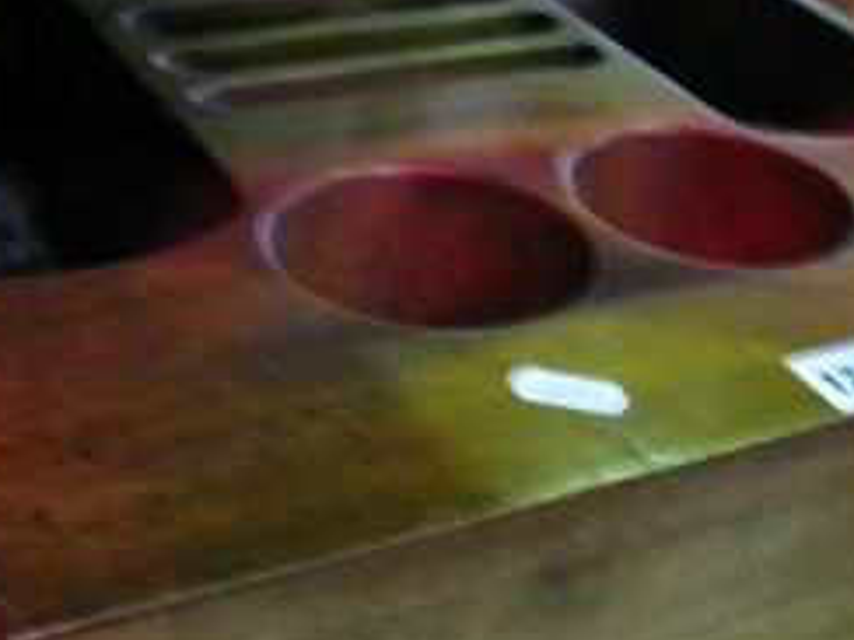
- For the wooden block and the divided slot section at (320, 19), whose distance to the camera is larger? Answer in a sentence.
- Looking at the wooden block and the divided slot section at (320, 19), the one further back is the divided slot section.
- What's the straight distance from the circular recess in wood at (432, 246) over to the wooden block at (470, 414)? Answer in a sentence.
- The circular recess in wood at (432, 246) and the wooden block at (470, 414) sit about 127mm from each other.
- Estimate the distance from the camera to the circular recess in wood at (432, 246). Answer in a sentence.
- Along the camera's viewing axis, the circular recess in wood at (432, 246) is 735mm out.
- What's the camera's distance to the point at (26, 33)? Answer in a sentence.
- The depth of the point at (26, 33) is 814mm.
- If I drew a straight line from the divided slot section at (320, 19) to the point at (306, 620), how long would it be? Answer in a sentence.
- The distance from the divided slot section at (320, 19) to the point at (306, 620) is 285mm.
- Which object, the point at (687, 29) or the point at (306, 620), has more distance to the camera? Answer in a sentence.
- Between the point at (687, 29) and the point at (306, 620), the one lying at greater depth is the point at (687, 29).
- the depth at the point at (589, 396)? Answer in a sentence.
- The depth of the point at (589, 396) is 629mm.
